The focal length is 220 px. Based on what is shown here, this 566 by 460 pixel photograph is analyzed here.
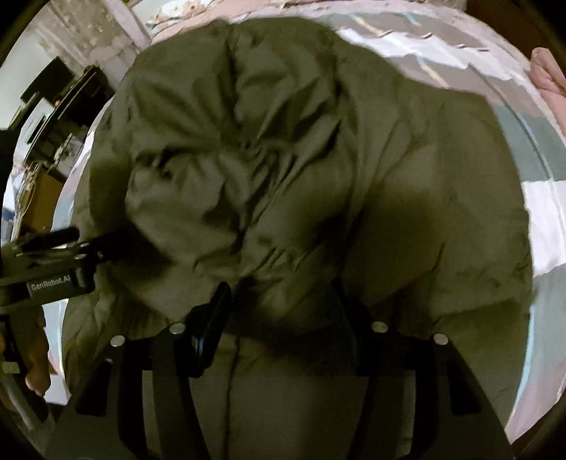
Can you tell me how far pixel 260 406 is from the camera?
126 mm

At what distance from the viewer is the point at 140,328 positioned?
7.01 inches

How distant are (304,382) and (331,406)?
0.095 feet

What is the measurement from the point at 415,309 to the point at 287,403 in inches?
4.67

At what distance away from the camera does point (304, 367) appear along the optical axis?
13.8 cm

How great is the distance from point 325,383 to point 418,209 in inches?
5.22

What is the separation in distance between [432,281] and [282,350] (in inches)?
4.96

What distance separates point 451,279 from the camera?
127mm

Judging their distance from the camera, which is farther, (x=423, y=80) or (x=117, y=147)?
(x=423, y=80)

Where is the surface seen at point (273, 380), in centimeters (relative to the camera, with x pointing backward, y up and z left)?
(-13.6, -11.1, 0.4)

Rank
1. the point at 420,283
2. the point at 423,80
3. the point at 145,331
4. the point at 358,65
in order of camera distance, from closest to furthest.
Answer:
the point at 358,65 < the point at 420,283 < the point at 145,331 < the point at 423,80

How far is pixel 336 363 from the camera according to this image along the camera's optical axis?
134 millimetres

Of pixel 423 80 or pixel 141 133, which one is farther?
pixel 423 80

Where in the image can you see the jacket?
[283, 159]

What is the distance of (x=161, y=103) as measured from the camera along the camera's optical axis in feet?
0.35

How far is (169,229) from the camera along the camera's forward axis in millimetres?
121

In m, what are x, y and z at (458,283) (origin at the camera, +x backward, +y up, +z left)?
(-0.124, -0.041, -0.140)

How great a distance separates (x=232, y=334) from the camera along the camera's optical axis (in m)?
0.16
